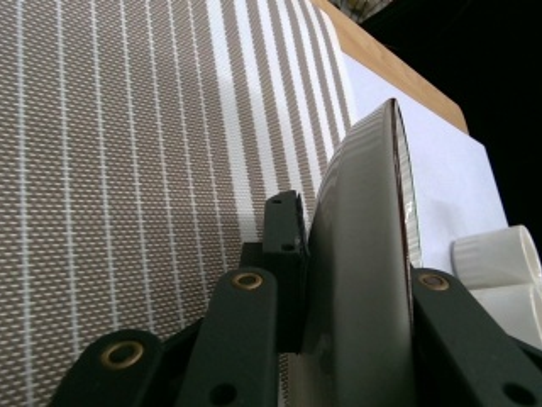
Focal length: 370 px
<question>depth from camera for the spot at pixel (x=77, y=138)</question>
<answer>136 mm</answer>
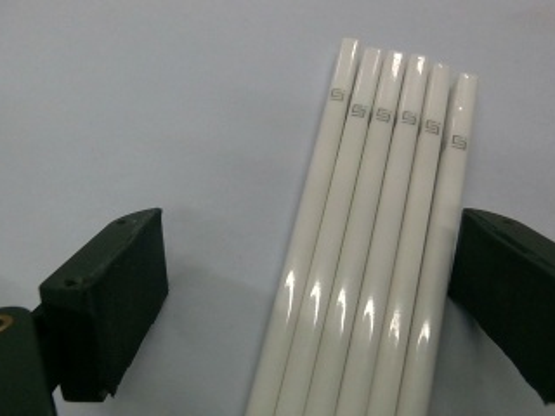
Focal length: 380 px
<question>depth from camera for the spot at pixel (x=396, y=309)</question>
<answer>94 mm</answer>
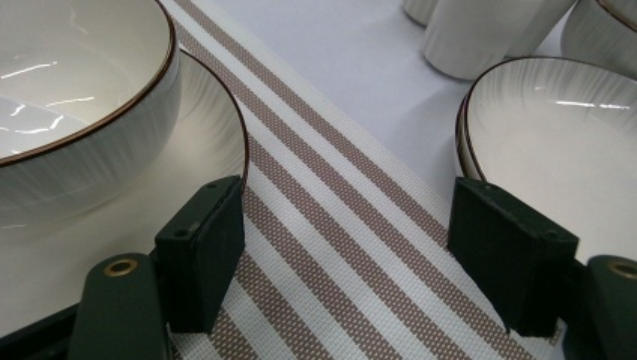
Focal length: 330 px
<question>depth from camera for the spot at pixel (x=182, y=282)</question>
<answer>68 mm</answer>
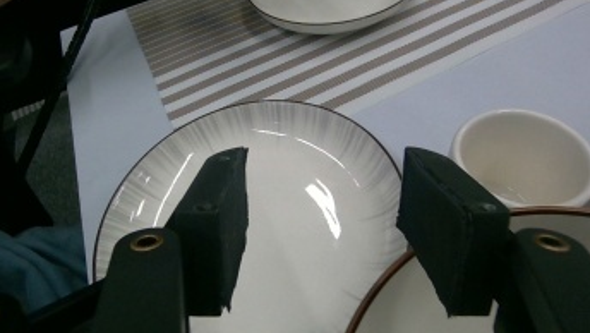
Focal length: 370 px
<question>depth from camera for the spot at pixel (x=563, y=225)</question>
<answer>99 mm</answer>
